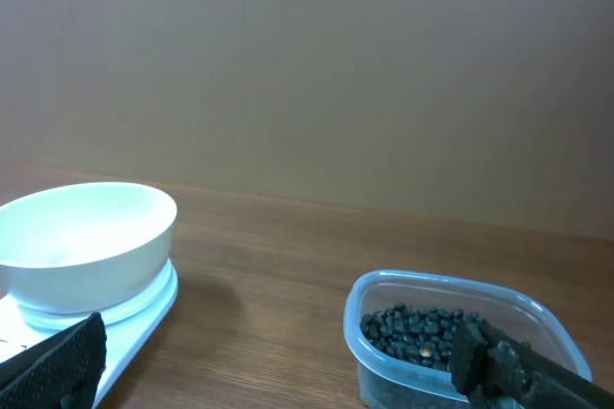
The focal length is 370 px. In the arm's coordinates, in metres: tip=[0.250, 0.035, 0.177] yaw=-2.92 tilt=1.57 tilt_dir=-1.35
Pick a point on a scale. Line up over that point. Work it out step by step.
Scale: pixel (9, 327)
Where the gripper would land: below the picture
Offset right in the picture ≈ -0.230 m
Offset up in the picture ≈ 0.168 m
Picture right, in the arm's axes = (cos(yaw), sin(yaw)) = (cos(-2.92), sin(-2.92)) = (-0.976, -0.220)
Picture up, in the arm's axes = (-sin(yaw), cos(yaw)) = (0.220, -0.976)
Move = offset right × picture right + offset up × picture up = -0.230 × (-0.976, -0.220) + 0.168 × (0.220, -0.976) = (0.261, -0.113) m
New position = tip + move = (0.250, 0.035) + (0.261, -0.113) = (0.511, -0.078) m
Distance to move = √(0.261² + (-0.113)²) = 0.284 m
Already lined up (within 0.02 m)? 0.284 ≥ 0.02, so no
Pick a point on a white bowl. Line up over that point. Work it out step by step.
White bowl: pixel (73, 243)
Where the gripper would land: below the picture
Offset right in the picture ≈ -0.222 m
Offset up in the picture ≈ 0.265 m
Picture right, in the arm's axes = (cos(yaw), sin(yaw)) = (cos(-2.92), sin(-2.92)) = (-0.976, -0.220)
Picture up, in the arm's axes = (-sin(yaw), cos(yaw)) = (0.220, -0.976)
Move = offset right × picture right + offset up × picture up = -0.222 × (-0.976, -0.220) + 0.265 × (0.220, -0.976) = (0.275, -0.210) m
New position = tip + move = (0.250, 0.035) + (0.275, -0.210) = (0.525, -0.175) m
Distance to move = √(0.275² + (-0.210)²) = 0.346 m
Already lined up (within 0.02 m)? 0.346 ≥ 0.02, so no
